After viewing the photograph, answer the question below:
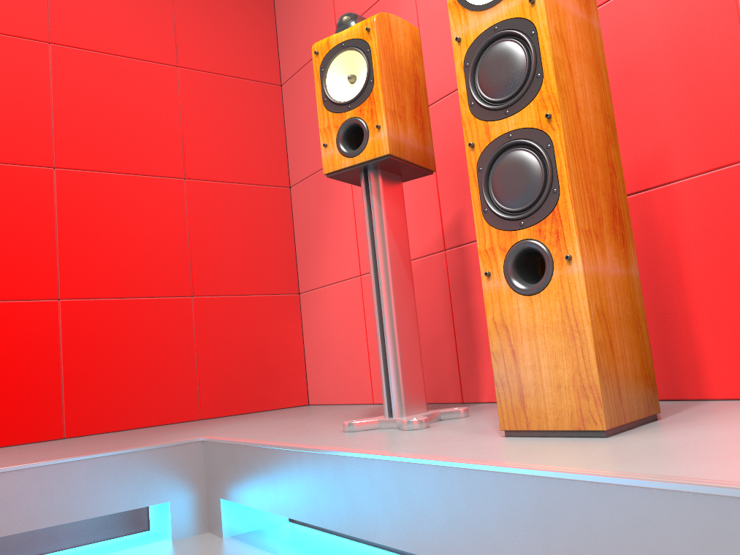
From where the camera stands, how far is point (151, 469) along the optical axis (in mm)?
1690

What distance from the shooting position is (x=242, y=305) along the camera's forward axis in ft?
9.12

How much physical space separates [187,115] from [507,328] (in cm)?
206

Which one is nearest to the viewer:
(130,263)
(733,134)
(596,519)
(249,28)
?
(596,519)

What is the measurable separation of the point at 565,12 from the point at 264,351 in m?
1.97

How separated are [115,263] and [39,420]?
628mm

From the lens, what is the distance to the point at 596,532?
756 mm

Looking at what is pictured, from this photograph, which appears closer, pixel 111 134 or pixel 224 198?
pixel 111 134

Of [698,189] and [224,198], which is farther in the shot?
[224,198]

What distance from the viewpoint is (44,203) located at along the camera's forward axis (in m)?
2.39

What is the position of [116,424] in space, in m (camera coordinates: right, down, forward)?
(-0.94, 0.55, 2.41)

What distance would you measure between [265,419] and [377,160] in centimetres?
112

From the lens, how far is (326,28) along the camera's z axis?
2.74 m

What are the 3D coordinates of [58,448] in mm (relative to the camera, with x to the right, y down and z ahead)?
(-921, 507, 1917)

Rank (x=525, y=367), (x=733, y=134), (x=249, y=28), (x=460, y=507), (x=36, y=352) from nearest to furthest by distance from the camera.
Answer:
(x=460, y=507), (x=525, y=367), (x=733, y=134), (x=36, y=352), (x=249, y=28)

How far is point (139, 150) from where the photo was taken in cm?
263

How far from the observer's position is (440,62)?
2153 mm

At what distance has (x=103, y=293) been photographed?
2.46 meters

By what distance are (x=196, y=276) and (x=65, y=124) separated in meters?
0.76

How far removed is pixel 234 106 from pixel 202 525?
1861 millimetres

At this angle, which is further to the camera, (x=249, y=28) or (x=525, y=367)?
(x=249, y=28)

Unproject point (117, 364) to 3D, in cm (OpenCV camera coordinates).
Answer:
(-95, 33, 245)

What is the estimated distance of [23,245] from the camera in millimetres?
2331
